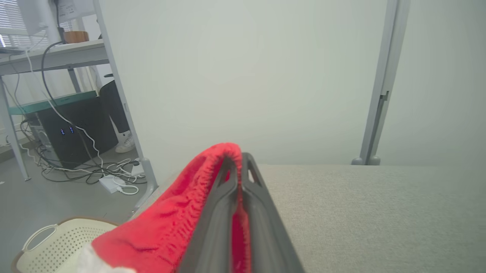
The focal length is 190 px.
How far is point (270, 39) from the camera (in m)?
0.622
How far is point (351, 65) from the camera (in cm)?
62.0
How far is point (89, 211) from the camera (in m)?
0.957
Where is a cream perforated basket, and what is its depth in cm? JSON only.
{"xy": [51, 258], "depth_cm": 61.8}
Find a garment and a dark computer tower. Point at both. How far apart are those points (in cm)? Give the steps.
Garment: pixel (108, 91), depth ≈ 140.0 cm
Dark computer tower: pixel (61, 147), depth ≈ 131.8 cm
Difference in the image plane ≈ 52.6 cm
Depth difference = 140.0 - 131.8 = 8.2 cm
Total distance = √(difference in the image plane² + depth difference²) = √(52.6² + 8.2²) = 53.2 cm
